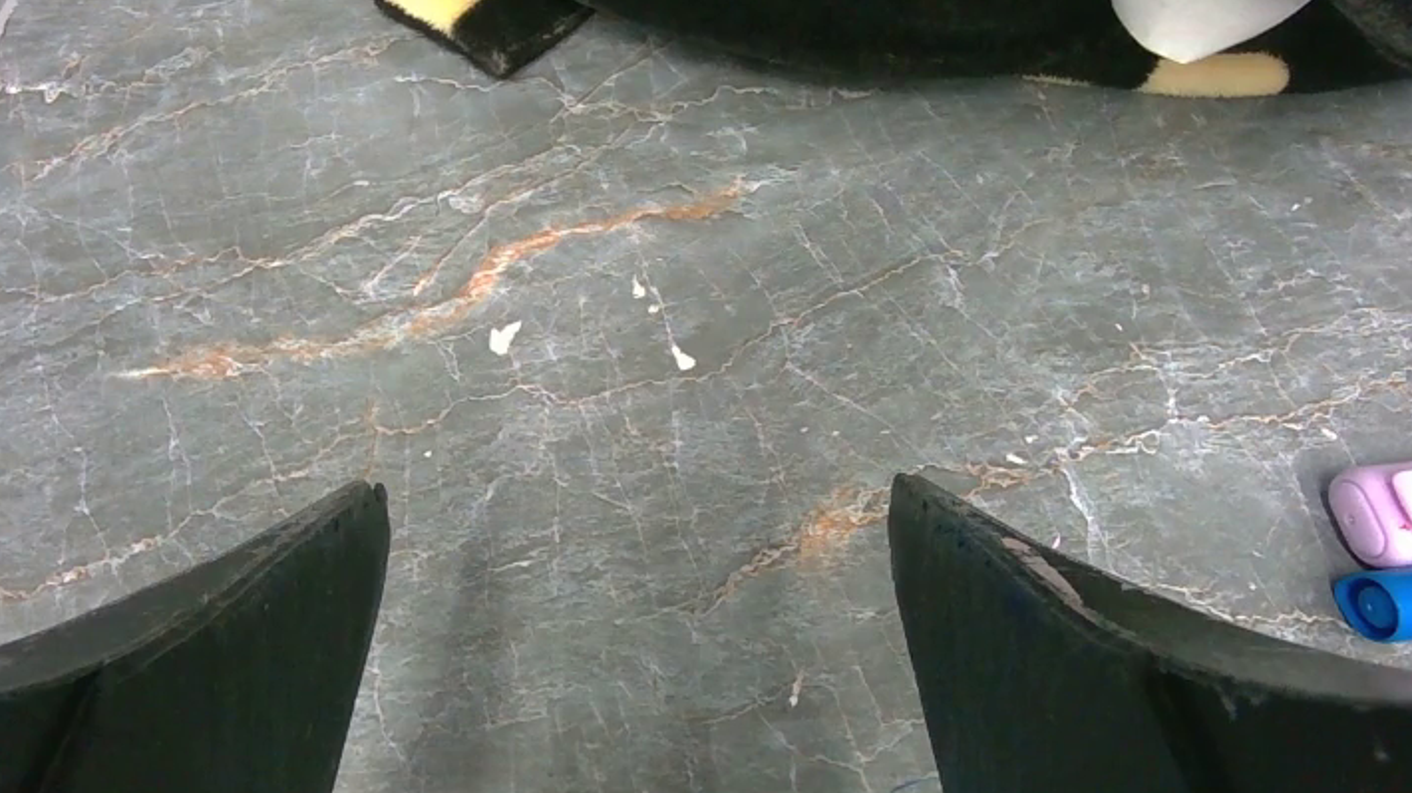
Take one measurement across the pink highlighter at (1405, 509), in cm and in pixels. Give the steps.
Physical size ≈ 2.2 cm
Edges: (1401, 463), (1411, 566)
Size in pixels = √((1411 − 1401)² + (566 − 463)²) = 103 px
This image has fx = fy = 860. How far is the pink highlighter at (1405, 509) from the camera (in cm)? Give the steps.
Distance = focal length × physical size / size in pixels = 860 × 2.2 / 103 = 18.4 cm
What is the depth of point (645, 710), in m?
0.184
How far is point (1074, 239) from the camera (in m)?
0.239
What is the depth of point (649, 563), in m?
0.199
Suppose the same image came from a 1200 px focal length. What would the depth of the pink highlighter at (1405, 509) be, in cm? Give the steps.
Distance = focal length × physical size / size in pixels = 1200 × 2.2 / 103 = 25.6 cm
